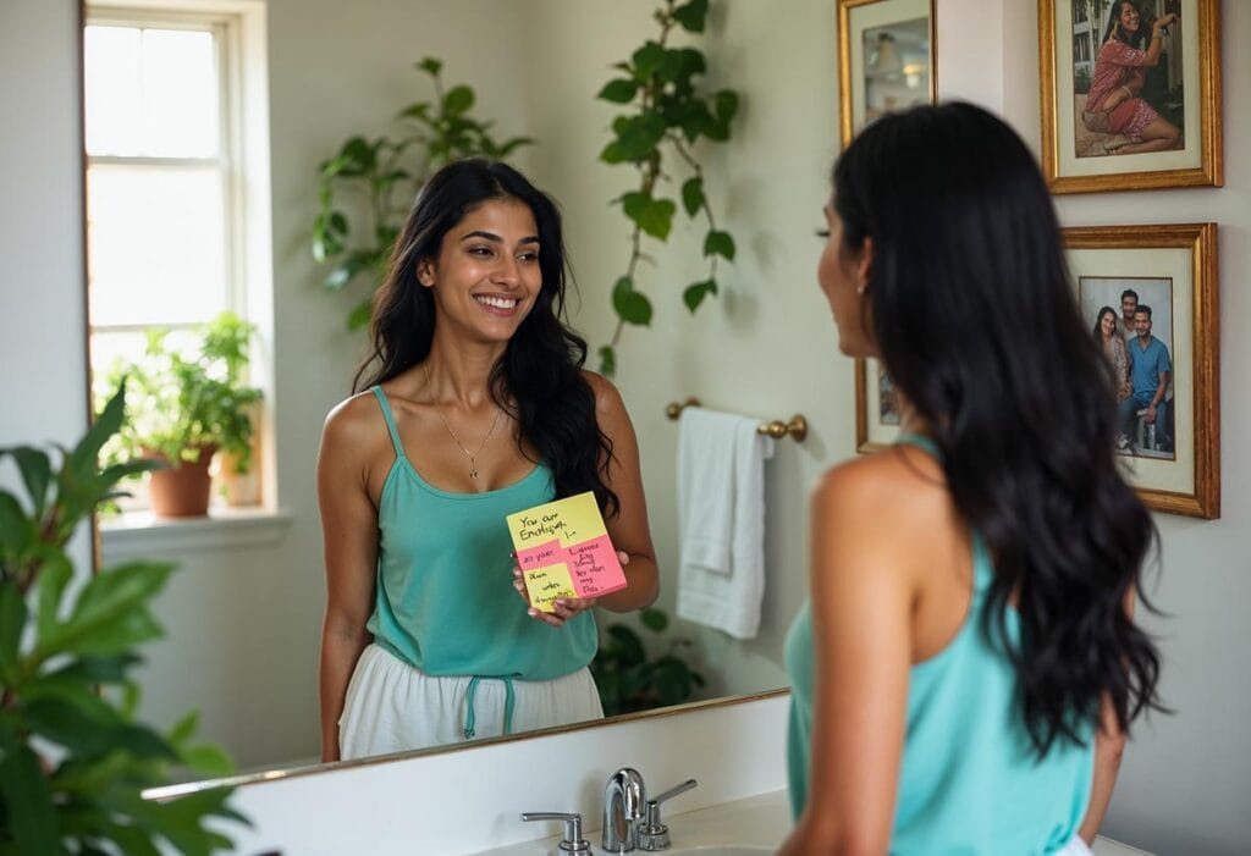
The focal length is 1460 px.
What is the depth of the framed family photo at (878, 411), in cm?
192.4
